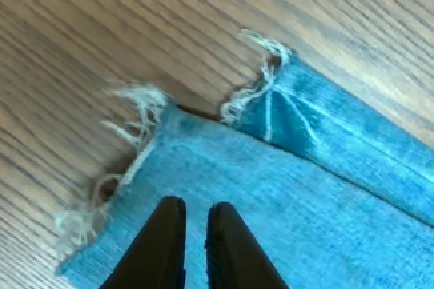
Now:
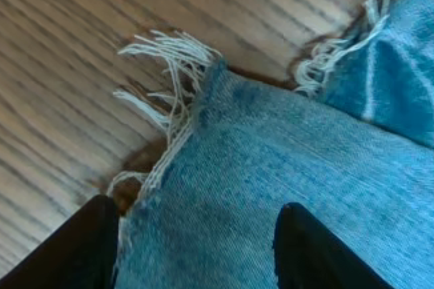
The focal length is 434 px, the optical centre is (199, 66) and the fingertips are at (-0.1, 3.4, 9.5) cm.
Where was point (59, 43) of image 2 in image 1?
[66, 88]
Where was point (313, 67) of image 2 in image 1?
[232, 106]
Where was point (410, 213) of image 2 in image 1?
[294, 202]
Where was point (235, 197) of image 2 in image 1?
[180, 191]
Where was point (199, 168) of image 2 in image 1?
[157, 172]
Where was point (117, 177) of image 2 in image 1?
[103, 178]
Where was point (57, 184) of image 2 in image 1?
[60, 184]
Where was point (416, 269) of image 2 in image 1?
[297, 239]
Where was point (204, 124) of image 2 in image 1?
[161, 143]
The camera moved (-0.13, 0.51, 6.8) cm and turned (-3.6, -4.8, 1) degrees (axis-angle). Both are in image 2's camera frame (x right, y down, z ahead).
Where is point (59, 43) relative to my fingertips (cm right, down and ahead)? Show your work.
Match in image 1: (66, 88)
Lens distortion: small
With the camera's turn undone = (66, 88) rotated by (3.6, 4.8, -1) degrees = (105, 62)
Parallax in x = 105 - 59 = 46 px
Pixels from centre = 105 - 199 = -94 px
Depth = (focal length * move right - pixels from centre * move ahead) / parallax = (434 * (-0.13) - (-94) * 6.8) / 46 = (-56.42 - (-639.2)) / 46 = 582.78 / 46 = 12.7 cm
Right of the camera = (x - centre x) * depth / focal length = (59 - 199) * 12.7 / 434 = -4.1 cm
Down from the camera = (y - centre y) * depth / focal length = (43 - 66) * 12.7 / 434 = -0.7 cm
Offset = (right, down, depth) - fingertips = (-4.1, -0.7, 12.7) - (-0.1, 3.4, 9.5) = (-4.0, -4.1, 3.2) cm
Between the fingers? no
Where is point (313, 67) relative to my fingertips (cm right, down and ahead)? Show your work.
Match in image 1: (232, 106)
Lens distortion: small
With the camera's turn undone = (232, 106) rotated by (3.6, 4.8, -1) degrees = (269, 78)
Parallax in x = 269 - 313 = -44 px
Pixels from centre = 269 - 199 = 70 px
Depth = (focal length * move right - pixels from centre * move ahead) / parallax = (434 * (-0.13) - 70 * 6.8) / (-44) = (-56.42 - 476) / (-44) = -532.42 / (-44) = 12.1 cm
Right of the camera = (x - centre x) * depth / focal length = (313 - 199) * 12.1 / 434 = 3.2 cm
Down from the camera = (y - centre y) * depth / focal length = (67 - 66) * 12.1 / 434 = 0.0 cm
Offset = (right, down, depth) - fingertips = (3.2, 0.0, 12.1) - (-0.1, 3.4, 9.5) = (3.3, -3.4, 2.6) cm
Between the fingers? no
